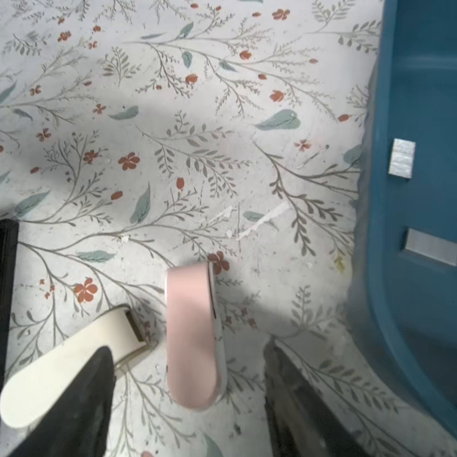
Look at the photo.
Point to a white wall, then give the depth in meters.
No white wall in view, so I can't say.

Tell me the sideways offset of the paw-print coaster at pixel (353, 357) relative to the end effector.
I'd need a view that shows the paw-print coaster, and this one doesn't.

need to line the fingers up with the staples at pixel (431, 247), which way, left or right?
From what I can see, right.

